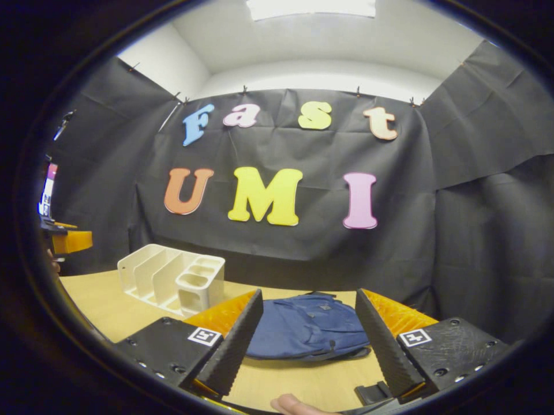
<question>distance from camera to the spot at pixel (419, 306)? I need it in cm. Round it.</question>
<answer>60 cm</answer>
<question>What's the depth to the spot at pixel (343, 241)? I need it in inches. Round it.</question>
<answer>31 in</answer>
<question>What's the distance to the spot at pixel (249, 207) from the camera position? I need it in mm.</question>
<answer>947 mm</answer>
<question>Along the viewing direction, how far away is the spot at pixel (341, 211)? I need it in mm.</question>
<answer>825 mm</answer>
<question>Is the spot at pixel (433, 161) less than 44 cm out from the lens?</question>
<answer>no</answer>
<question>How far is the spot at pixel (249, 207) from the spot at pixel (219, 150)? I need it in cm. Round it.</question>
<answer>47 cm</answer>
